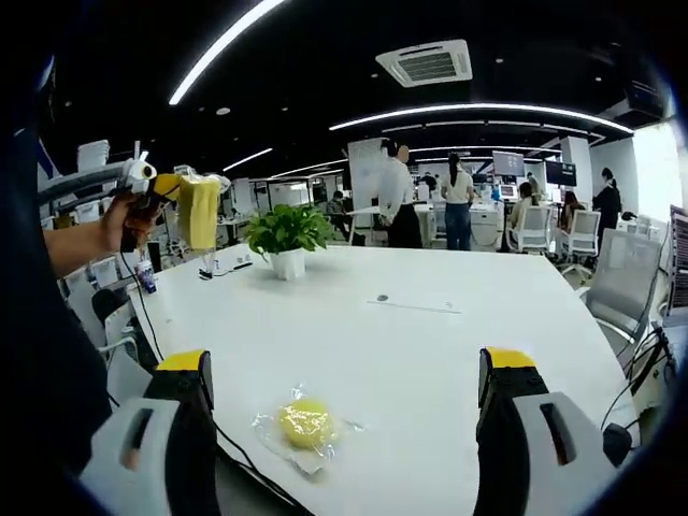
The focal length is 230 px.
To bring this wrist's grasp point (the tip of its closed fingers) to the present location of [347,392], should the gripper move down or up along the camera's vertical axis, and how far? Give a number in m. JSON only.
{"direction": "down", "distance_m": 0.195}

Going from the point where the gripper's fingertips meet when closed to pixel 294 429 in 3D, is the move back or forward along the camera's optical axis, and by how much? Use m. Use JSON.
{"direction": "forward", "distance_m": 0.116}

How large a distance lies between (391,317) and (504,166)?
3100mm

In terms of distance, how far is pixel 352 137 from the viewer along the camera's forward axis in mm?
5414

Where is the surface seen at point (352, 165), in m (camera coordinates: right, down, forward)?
(0.169, -2.455, 5.940)

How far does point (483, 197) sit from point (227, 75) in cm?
568.8

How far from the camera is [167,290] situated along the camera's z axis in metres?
0.931

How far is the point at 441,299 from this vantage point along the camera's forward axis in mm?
635

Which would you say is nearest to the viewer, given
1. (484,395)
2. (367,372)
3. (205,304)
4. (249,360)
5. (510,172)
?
(484,395)

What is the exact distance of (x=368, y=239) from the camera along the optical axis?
196.29 inches

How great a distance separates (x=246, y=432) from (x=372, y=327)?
0.390 m

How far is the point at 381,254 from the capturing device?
1162 millimetres

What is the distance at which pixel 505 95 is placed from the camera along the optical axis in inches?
90.61

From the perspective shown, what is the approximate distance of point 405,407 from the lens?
0.301 meters

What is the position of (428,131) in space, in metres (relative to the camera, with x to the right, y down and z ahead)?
(2.280, -3.378, 5.324)

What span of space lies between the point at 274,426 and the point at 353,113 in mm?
4579

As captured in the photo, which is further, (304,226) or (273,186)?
(273,186)

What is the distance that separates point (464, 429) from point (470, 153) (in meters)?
7.371

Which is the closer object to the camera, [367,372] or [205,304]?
[367,372]

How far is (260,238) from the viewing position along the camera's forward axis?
884 millimetres

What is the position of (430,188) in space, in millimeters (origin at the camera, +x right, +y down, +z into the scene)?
(2134, -1642, 5281)

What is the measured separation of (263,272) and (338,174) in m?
5.112

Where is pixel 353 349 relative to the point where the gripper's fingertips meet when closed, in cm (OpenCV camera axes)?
(0.5, 16.0, 34.7)

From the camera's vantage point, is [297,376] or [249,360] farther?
[249,360]

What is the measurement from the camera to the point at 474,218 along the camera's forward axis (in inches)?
104.58

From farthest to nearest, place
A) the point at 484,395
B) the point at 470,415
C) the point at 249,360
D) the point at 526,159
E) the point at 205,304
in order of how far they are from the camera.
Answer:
the point at 526,159
the point at 205,304
the point at 249,360
the point at 470,415
the point at 484,395

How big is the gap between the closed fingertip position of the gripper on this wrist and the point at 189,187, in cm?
25.6
